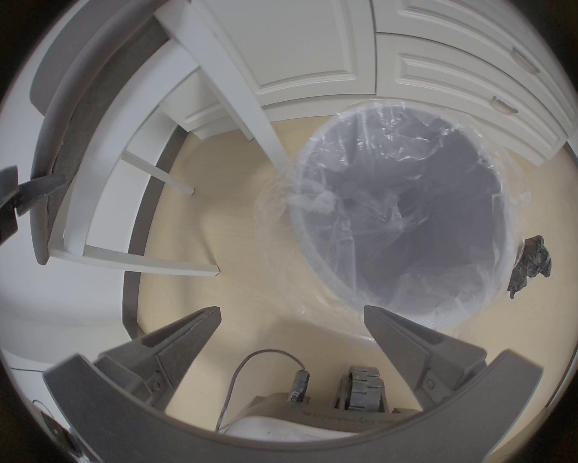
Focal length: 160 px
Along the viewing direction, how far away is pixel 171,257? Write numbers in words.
Five hundred fifty millimetres
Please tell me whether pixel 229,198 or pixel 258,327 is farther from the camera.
Pixel 229,198
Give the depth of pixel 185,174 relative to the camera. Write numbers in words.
Six hundred fifty-two millimetres
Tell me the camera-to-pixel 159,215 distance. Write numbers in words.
Six hundred sixty-four millimetres
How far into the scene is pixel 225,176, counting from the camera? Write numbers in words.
Five hundred thirty-five millimetres
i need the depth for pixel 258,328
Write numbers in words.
Three hundred sixty-nine millimetres
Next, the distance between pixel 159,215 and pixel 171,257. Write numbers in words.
Two hundred ninety-four millimetres
